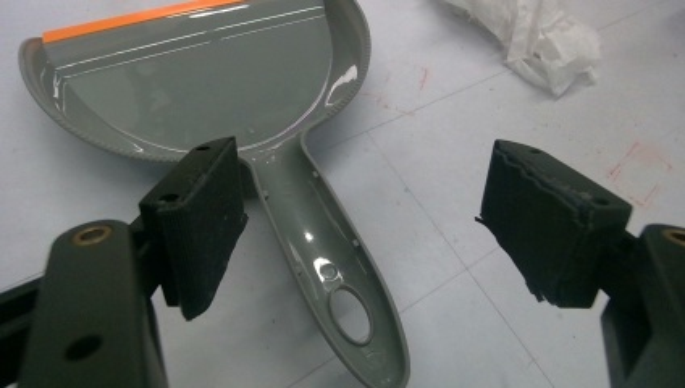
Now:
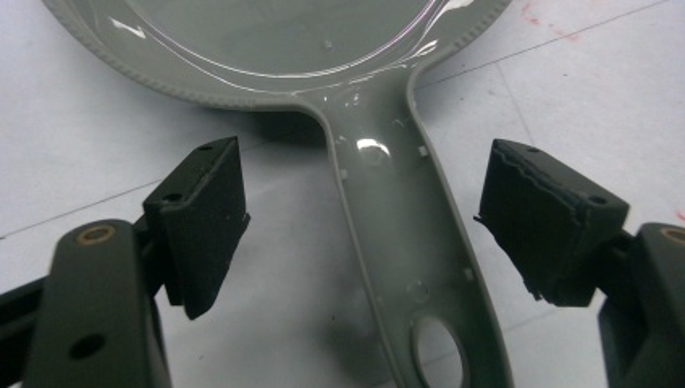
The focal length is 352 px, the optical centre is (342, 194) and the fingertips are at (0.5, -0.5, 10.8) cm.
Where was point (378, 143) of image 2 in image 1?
[290, 181]
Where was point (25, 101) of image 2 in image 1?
[6, 190]
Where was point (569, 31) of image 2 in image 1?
[408, 111]
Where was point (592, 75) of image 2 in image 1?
[427, 133]
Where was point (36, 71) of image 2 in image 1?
[18, 168]
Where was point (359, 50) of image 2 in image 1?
[273, 132]
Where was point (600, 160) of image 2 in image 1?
[445, 183]
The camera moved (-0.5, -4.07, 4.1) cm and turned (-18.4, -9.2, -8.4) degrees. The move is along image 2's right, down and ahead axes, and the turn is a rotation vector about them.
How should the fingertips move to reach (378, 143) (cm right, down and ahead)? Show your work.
Same point in image 1: (290, 181)
Lens distortion: small
With the camera's turn undone = (290, 181) rotated by (18.4, 9.2, 8.4) degrees = (357, 59)
Parallax in y = 59 - 143 = -84 px
Pixels from centre = 59 - 194 = -135 px
Depth = (focal length × move down - pixels from centre × move ahead) / parallax = (352 × (-4.07) - (-135) × 4.1) / (-84) = (-1432.64 - (-553.5)) / (-84) = -879.14 / (-84) = 10.5 cm
Right of the camera = (x - centre x) × depth / focal length = (378 - 342) × 10.5 / 352 = 1.1 cm
Down from the camera = (y - centre y) × depth / focal length = (143 - 194) × 10.5 / 352 = -1.5 cm
Offset = (right, down, depth) - fingertips = (1.1, -1.5, 10.5) - (0.5, -0.5, 10.8) = (0.6, -1.0, -0.3) cm
Is that point where the fingertips would close? maybe
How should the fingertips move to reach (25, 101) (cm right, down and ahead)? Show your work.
Same point in image 1: (6, 190)
Lens distortion: small
With the camera's turn undone = (6, 190) rotated by (18.4, 9.2, 8.4) degrees = (93, 37)
Parallax in x = 93 - 25 = 68 px
Pixels from centre = 93 - 342 = -249 px
Depth = (focal length × move right - pixels from centre × move ahead) / parallax = (352 × (-0.5) - (-249) × 4.1) / 68 = (-176 - (-1020.9)) / 68 = 844.9 / 68 = 12.4 cm
Right of the camera = (x - centre x) × depth / focal length = (25 - 342) × 12.4 / 352 = -11.2 cm
Down from the camera = (y - centre y) × depth / focal length = (101 - 194) × 12.4 / 352 = -3.3 cm
Offset = (right, down, depth) - fingertips = (-11.2, -3.3, 12.4) - (0.5, -0.5, 10.8) = (-11.7, -2.8, 1.6) cm
Is that point where the fingertips would close? no
